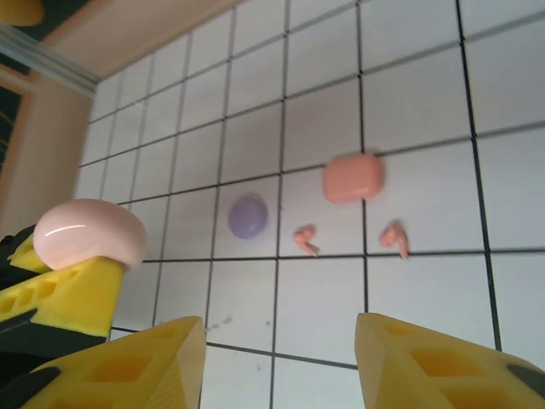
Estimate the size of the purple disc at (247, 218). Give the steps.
Real size ≈ 5.2 cm
Edge pixels: (247, 195), (247, 239)
Size in pixels = 239 - 195 = 44 px
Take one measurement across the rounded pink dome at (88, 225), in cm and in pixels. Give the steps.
Real size ≈ 2.7 cm
Edge pixels: (88, 200), (90, 258)
Size in pixels = √((90 - 88)² + (258 - 200)²) = 58 px
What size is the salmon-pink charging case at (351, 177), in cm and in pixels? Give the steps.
Real size ≈ 6.0 cm
Edge pixels: (322, 181), (384, 174)
Size in pixels = √((384 - 322)² + (181 - 174)²) = 62 px
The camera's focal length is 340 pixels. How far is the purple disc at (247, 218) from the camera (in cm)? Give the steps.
Depth = focal length × real size / size in pixels = 340 × 5.2 / 44 = 40.2 cm
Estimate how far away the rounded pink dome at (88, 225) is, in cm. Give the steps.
Depth = focal length × real size / size in pixels = 340 × 2.7 / 58 = 15.8 cm
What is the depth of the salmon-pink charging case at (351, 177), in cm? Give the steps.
Depth = focal length × real size / size in pixels = 340 × 6.0 / 62 = 32.9 cm
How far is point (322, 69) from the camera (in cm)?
40.3
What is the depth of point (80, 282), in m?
0.151
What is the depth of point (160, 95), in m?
0.592
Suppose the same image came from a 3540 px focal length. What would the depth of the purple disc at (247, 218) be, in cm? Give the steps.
Depth = focal length × real size / size in pixels = 3540 × 5.2 / 44 = 418.4 cm
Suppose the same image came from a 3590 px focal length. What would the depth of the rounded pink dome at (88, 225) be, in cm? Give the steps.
Depth = focal length × real size / size in pixels = 3590 × 2.7 / 58 = 167.1 cm
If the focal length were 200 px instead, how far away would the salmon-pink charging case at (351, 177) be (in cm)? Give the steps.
Depth = focal length × real size / size in pixels = 200 × 6.0 / 62 = 19.4 cm
